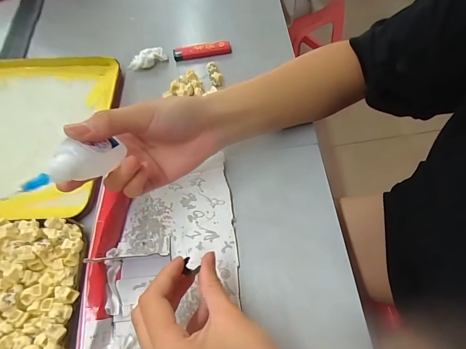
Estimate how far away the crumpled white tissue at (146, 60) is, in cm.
41.1
